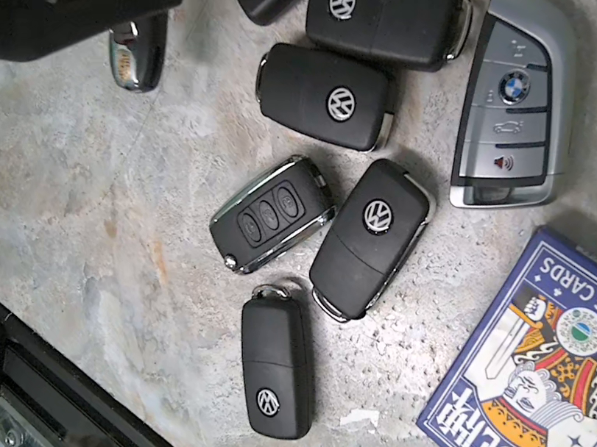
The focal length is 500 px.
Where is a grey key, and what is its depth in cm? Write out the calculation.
Location: (490, 162)
Opposite edges: (461, 160), (544, 163)
Size in the image = sqrt((544 - 461)^2 + (163 - 160)^2) = 83 px
Physical size: about 3.0 cm
Distance = focal length * physical size / size in the image = 500 * 3.0 / 83 = 18.1 cm
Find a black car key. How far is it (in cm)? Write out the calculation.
Location: (386, 211)
Opposite edges: (326, 312), (409, 174)
Size in the image = sqrt((409 - 326)^2 + (312 - 174)^2) = 161 px
Physical size: about 6.6 cm
Distance = focal length * physical size / size in the image = 500 * 6.6 / 161 = 20.5 cm
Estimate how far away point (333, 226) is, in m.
0.213
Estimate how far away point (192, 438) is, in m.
0.271
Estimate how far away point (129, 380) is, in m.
0.291
